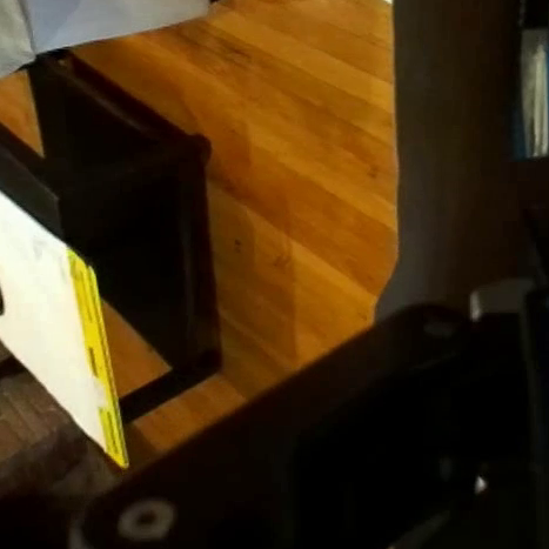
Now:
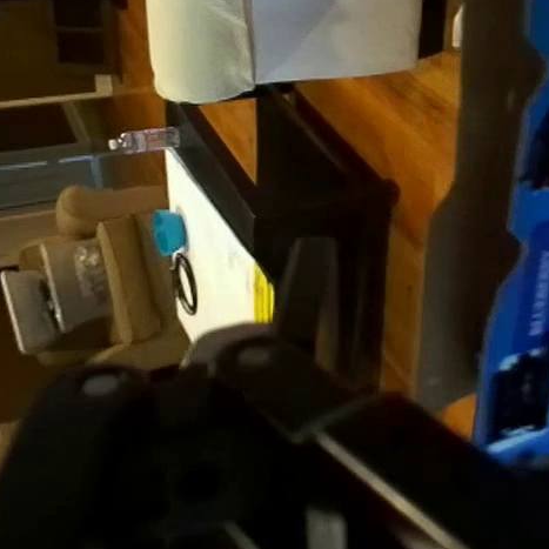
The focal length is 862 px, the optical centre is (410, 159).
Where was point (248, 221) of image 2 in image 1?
[51, 204]
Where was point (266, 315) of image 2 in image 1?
[94, 299]
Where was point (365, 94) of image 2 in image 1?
[154, 49]
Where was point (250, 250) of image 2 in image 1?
[59, 235]
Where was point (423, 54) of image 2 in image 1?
out of view
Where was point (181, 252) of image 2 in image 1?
out of view
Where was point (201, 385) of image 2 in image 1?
on the gripper
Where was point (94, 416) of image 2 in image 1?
on the gripper
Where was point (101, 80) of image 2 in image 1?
out of view
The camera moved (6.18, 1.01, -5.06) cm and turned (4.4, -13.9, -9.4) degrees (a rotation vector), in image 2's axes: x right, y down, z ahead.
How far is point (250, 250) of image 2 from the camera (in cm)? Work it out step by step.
In image 1: (59, 235)
Lens distortion: small
With the camera's turn undone = (59, 235) rotated by (-4.4, 13.9, 9.4) degrees = (270, 256)
Parallax in x = 270 - 250 = 20 px
Pixels from centre = 270 - 410 = -140 px
Depth = (focal length · move right - pixels from centre · move ahead) / parallax = (862 · 6.18 - (-140) · (-5.06)) / 20 = (5327.16 - 708.4) / 20 = 4618.76 / 20 = 230.9 cm
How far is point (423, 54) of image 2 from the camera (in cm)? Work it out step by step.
In image 1: out of view, so can't triangulate
Depth ≈ 208.5 cm
